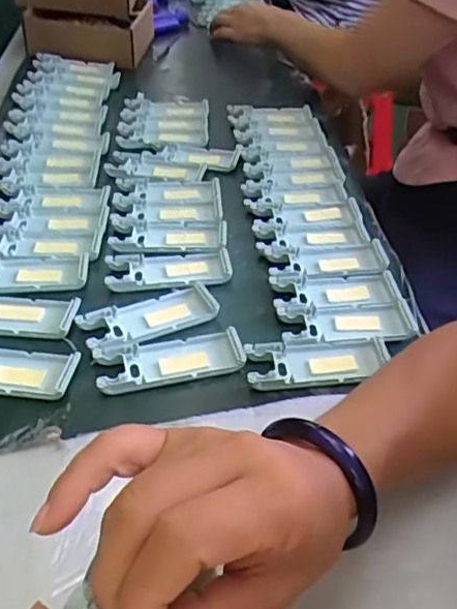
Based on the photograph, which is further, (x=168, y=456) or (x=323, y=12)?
(x=323, y=12)

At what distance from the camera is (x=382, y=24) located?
2.140ft

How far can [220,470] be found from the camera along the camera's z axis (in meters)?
0.20

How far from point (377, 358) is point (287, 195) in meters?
0.25

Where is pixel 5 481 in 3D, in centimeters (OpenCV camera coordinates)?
(-12.9, 10.3, 35.0)

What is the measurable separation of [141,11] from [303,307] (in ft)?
2.23

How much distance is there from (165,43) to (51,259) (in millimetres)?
590

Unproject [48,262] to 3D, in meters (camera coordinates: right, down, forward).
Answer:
(-0.155, -0.035, 0.532)

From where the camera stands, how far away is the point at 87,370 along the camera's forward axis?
432 millimetres

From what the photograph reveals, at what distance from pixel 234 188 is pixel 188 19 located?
0.60 m

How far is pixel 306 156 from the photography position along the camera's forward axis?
0.70 metres

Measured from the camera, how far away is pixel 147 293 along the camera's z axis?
0.51 meters

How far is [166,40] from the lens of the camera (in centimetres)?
100.6

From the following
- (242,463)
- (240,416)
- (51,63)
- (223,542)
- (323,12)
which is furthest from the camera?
(323,12)

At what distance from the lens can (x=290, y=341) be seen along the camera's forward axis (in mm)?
447

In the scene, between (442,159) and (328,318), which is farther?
(442,159)

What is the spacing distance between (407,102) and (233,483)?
1.76m

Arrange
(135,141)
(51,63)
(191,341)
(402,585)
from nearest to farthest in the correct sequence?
(402,585) < (191,341) < (135,141) < (51,63)

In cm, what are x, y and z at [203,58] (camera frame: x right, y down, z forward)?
(-3.8, -38.8, 98.2)

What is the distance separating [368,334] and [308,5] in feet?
4.74

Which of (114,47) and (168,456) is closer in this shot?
(168,456)

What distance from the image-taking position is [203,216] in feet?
1.94

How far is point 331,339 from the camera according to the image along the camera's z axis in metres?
0.45
